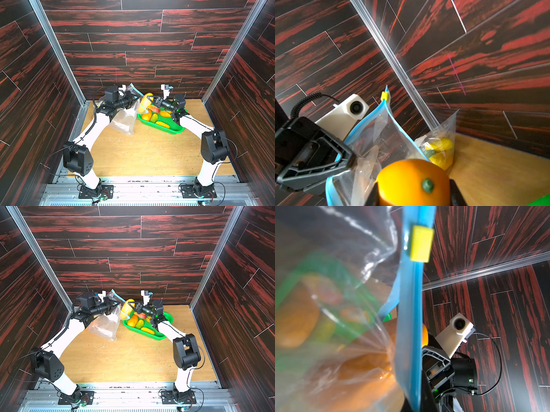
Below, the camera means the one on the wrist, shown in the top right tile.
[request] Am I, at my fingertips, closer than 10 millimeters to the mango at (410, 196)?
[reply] No.
